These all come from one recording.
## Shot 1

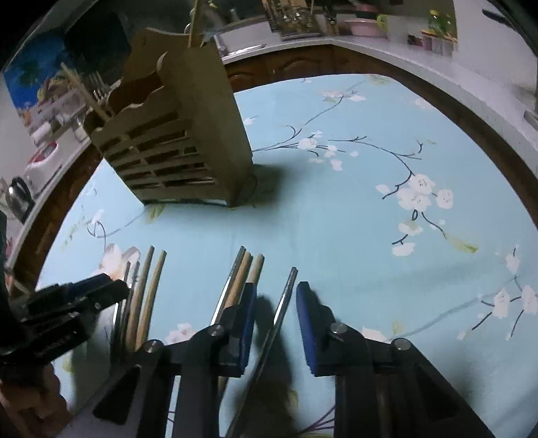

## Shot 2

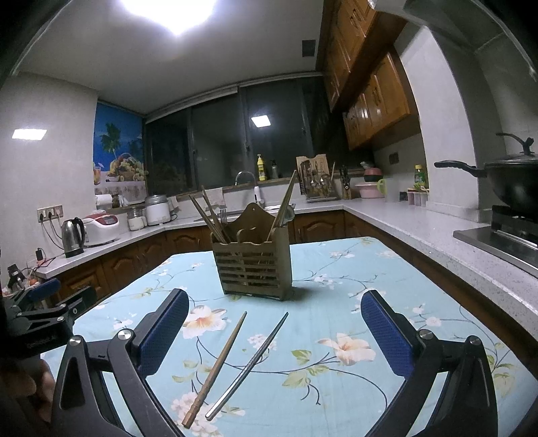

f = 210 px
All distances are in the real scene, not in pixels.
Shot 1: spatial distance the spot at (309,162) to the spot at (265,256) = 104 millimetres
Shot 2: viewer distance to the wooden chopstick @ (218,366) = 217 millimetres
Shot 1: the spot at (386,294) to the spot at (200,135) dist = 159 millimetres
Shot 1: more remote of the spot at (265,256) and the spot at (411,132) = the spot at (411,132)
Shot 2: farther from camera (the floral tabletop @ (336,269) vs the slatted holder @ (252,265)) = the floral tabletop
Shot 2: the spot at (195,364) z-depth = 220 millimetres
